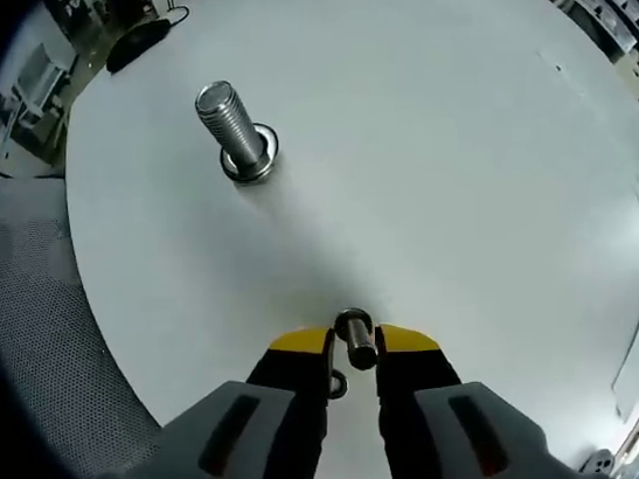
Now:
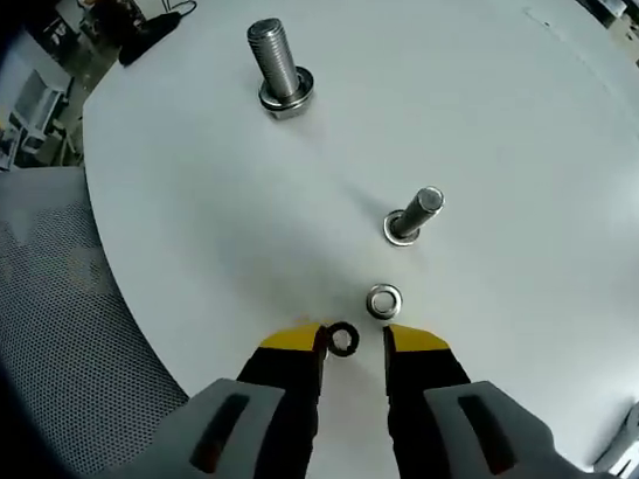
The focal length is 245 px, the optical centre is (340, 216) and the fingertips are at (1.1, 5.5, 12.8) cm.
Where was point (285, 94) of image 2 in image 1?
[247, 162]
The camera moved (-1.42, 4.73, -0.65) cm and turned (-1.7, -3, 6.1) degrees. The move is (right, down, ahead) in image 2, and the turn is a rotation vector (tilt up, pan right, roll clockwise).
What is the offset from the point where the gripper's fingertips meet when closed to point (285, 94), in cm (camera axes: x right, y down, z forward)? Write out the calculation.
Match in image 1: (247, 162)
Lens distortion: too large to triangulate
Estimated depth ≈ 13.8 cm
Right of the camera ≈ -3.5 cm
Down from the camera ≈ -7.7 cm
Offset = (right, down, depth) − fingertips = (-3.5, -7.7, 13.8) − (1.1, 5.5, 12.8) = (-4.6, -13.2, 1.0) cm
If I closed now, would that point be between the fingertips? no
